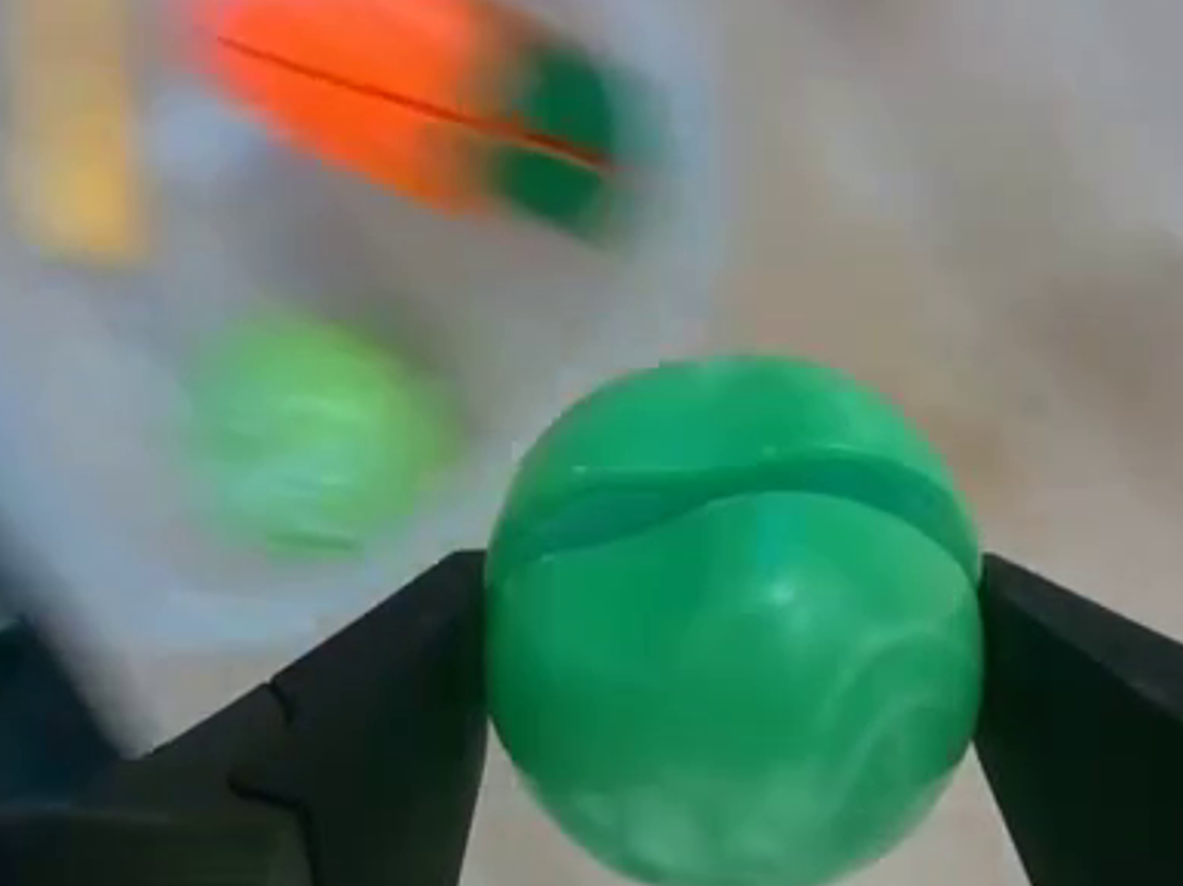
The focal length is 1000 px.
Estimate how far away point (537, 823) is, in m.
0.235
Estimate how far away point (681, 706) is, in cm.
7.9
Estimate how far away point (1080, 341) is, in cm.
18.3
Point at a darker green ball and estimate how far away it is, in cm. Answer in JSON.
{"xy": [730, 630], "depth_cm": 7.9}
